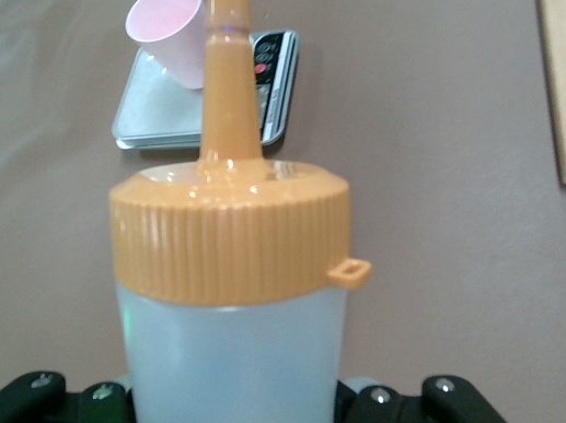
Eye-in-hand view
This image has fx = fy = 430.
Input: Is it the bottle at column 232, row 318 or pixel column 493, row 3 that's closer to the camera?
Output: bottle at column 232, row 318
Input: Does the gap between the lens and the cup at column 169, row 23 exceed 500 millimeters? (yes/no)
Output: No.
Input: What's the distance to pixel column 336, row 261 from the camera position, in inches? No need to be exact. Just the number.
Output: 3
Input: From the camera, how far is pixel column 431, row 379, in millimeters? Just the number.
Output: 107
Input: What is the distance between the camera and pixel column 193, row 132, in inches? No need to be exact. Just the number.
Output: 17
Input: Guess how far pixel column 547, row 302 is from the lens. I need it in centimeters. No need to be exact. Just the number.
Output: 31
